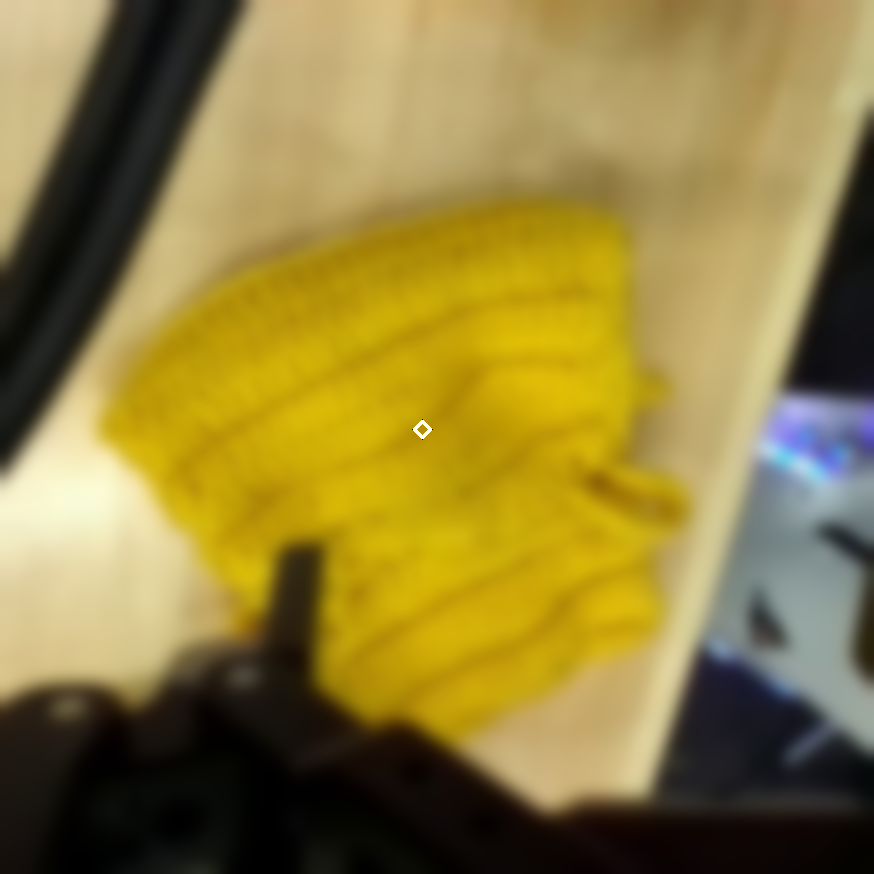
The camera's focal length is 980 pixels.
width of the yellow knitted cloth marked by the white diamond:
0.15 m.
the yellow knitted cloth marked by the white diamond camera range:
0.31 m.
